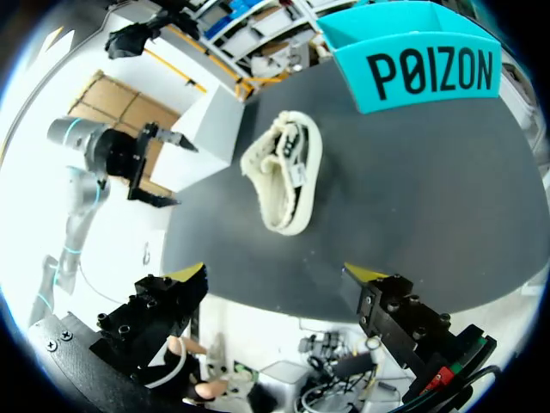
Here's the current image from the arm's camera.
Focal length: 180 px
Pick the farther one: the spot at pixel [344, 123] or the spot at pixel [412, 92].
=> It's the spot at pixel [344, 123].
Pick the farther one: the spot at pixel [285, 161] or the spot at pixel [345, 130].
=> It's the spot at pixel [345, 130].
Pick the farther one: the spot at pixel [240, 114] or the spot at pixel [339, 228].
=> It's the spot at pixel [240, 114].
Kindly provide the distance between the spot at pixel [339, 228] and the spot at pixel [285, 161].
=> That's roughly 134 millimetres.
